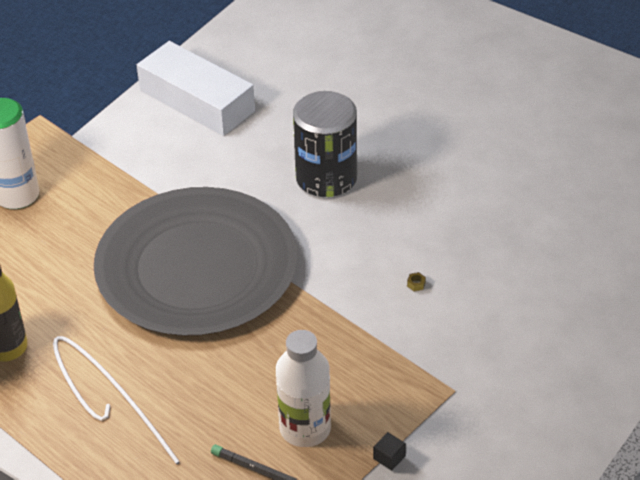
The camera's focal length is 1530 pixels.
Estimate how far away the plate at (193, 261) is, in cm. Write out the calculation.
Real size ~ 22.9 cm
Opposite edges: (94, 261), (297, 261)
Size in pixels = 297 - 94 = 203 px
Depth = focal length * real size / size in pixels = 1530 * 22.9 / 203 = 172.6 cm
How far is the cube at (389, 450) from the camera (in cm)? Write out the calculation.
Real size ~ 3.2 cm
Opposite edges: (378, 462), (400, 440)
Size in pixels = sqrt((400 - 378)**2 + (462 - 440)**2) = 31 px
Depth = focal length * real size / size in pixels = 1530 * 3.2 / 31 = 157.9 cm
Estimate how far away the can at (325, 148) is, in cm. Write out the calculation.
Real size ~ 12.5 cm
Opposite edges: (325, 91), (325, 197)
Size in pixels = 197 - 91 = 106 px
Depth = focal length * real size / size in pixels = 1530 * 12.5 / 106 = 180.4 cm
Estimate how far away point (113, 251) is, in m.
1.736
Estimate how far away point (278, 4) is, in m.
2.076
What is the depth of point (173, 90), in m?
1.903
